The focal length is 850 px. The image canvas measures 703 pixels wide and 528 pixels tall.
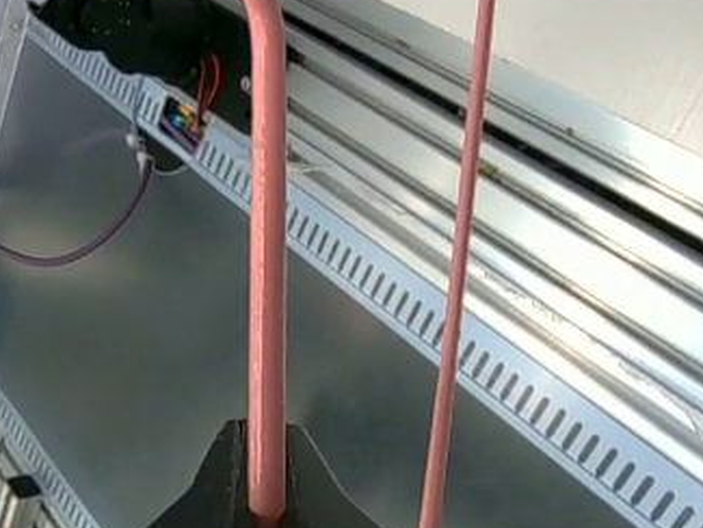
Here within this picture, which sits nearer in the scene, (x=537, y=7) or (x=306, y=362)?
(x=537, y=7)

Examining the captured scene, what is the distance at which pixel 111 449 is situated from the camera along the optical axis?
2.408 ft

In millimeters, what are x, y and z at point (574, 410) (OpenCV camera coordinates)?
(119, 79, 463)

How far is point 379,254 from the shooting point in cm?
54.5

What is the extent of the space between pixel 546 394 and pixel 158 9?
14.62 inches

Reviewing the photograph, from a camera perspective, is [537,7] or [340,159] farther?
[340,159]

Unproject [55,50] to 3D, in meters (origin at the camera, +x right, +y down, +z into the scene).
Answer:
(-0.280, -0.201, 0.791)

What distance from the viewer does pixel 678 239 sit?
436mm

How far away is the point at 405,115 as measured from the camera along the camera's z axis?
0.537 meters

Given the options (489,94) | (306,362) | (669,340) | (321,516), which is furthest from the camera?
(306,362)

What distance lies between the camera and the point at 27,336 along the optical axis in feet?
2.710

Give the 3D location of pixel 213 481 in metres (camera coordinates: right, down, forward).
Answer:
(-0.019, 0.030, 0.114)

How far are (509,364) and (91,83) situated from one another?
472mm

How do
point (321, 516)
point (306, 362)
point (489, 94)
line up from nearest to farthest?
point (321, 516) < point (489, 94) < point (306, 362)

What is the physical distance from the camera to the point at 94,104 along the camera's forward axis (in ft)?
2.469

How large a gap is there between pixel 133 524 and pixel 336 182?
0.363 m

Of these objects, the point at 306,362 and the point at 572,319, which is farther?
the point at 306,362

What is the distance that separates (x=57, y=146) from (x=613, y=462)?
0.756 metres

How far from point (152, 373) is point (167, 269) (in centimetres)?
9.0

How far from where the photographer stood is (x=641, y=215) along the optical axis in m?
0.448

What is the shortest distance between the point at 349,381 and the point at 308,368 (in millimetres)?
37

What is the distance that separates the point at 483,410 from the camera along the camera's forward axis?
0.498 m

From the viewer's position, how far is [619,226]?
45.1cm
